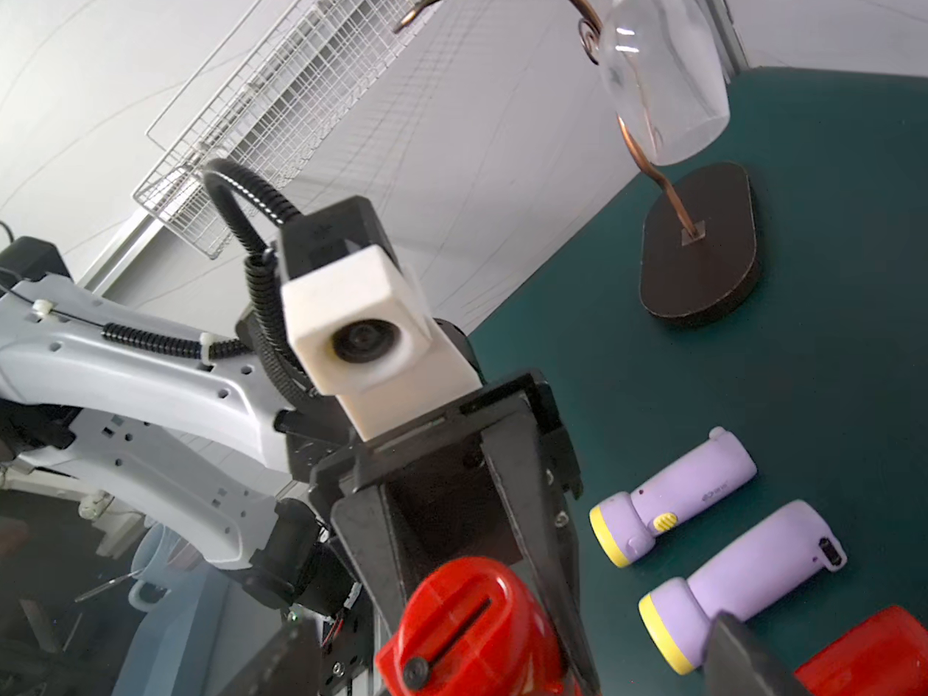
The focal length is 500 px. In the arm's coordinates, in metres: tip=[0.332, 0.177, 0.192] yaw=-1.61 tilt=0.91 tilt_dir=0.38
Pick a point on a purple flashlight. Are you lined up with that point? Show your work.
Purple flashlight: at (630, 518)
Spot straight below the gripper: (684, 586)
Offset right in the image ≈ -0.036 m
Offset up in the image ≈ 0.038 m
Image right, in the arm's axes = (cos(yaw), sin(yaw)) = (cos(-1.61), sin(-1.61)) = (-0.039, -0.999)
Image up, in the arm's axes = (-sin(yaw), cos(yaw)) = (0.999, -0.039)
Move = offset right × image right + offset up × image up = -0.036 × (-0.039, -0.999) + 0.038 × (0.999, -0.039) = (0.039, 0.034) m
Goal = tip + move = (0.332, 0.177) + (0.039, 0.034) = (0.371, 0.211) m
Distance to move = √(0.039² + 0.034²) = 0.052 m
Lined up (within 0.02 m)? 0.052 ≥ 0.02, so no
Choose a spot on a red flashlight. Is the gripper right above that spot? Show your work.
Red flashlight: at (886, 669)
Spot straight below the gripper: (684, 586)
Offset right in the image ≈ 0.082 m
Offset up in the image ≈ -0.026 m
Image right, in the arm's axes = (cos(yaw), sin(yaw)) = (cos(-1.61), sin(-1.61)) = (-0.039, -0.999)
Image up, in the arm's axes = (-sin(yaw), cos(yaw)) = (0.999, -0.039)
Move = offset right × image right + offset up × image up = 0.082 × (-0.039, -0.999) + (-0.026) × (0.999, -0.039) = (-0.029, -0.081) m
Goal = tip + move = (0.332, 0.177) + (-0.029, -0.081) = (0.303, 0.096) m
Distance to move = √((-0.029)² + (-0.081)²) = 0.086 m
Lined up (within 0.02 m)? 0.086 ≥ 0.02, so no
